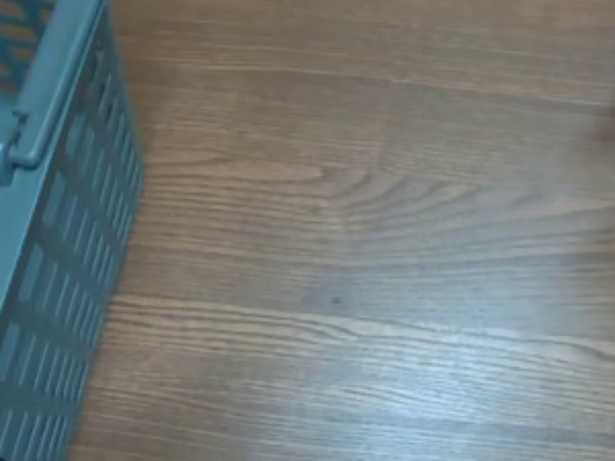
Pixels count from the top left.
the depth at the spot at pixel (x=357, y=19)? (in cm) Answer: That's 60.5 centimeters.
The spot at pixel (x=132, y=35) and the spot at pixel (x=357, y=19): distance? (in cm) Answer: Straight line: 19.8 centimeters.
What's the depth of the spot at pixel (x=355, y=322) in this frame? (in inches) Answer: That's 20.3 inches.
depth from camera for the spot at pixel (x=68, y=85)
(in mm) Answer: About 270 millimeters.
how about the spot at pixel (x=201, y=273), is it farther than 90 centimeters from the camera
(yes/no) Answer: no
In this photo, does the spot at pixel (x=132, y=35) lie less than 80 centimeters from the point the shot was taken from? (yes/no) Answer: yes
